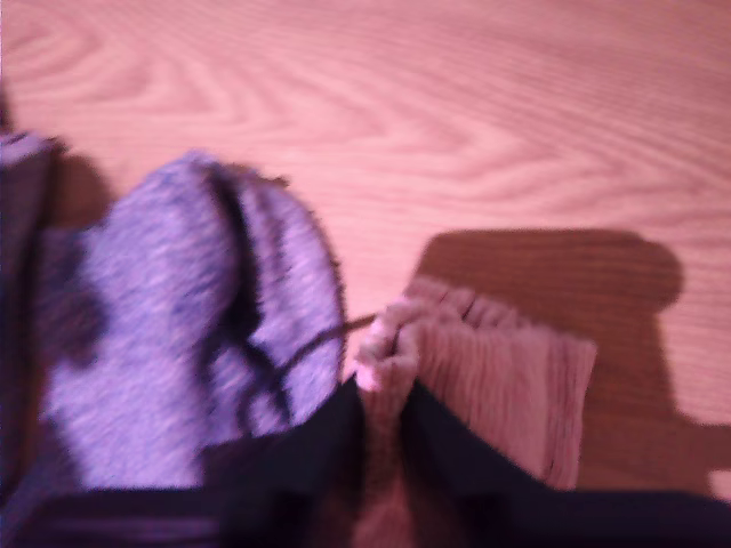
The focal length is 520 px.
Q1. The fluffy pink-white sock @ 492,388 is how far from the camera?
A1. I'd say 14.6 cm.

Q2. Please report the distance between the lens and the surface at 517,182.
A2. Its depth is about 20.5 cm.

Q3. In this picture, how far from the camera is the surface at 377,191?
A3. Depth: 20.6 cm.

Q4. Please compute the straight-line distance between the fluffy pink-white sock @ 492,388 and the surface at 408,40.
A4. ~15.2 cm

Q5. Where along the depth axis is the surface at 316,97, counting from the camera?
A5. It's 21.6 cm away.

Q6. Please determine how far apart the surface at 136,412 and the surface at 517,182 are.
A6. Around 16.0 cm.

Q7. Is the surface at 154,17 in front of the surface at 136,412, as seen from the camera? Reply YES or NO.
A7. NO

